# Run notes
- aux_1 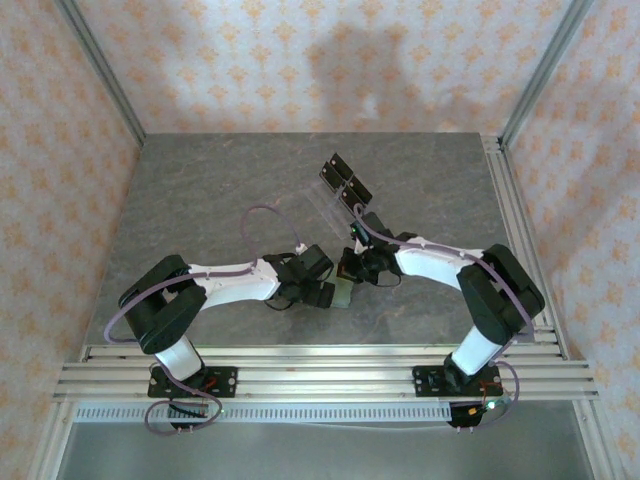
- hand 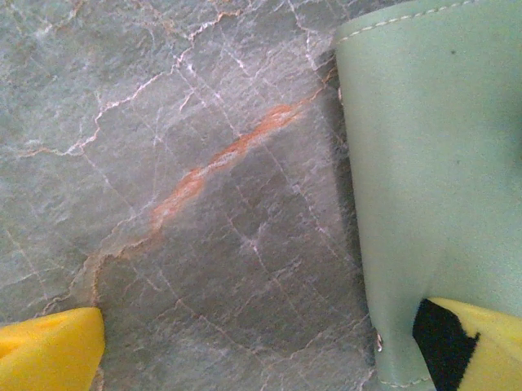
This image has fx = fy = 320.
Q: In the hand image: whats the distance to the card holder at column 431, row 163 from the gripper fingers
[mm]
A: 62
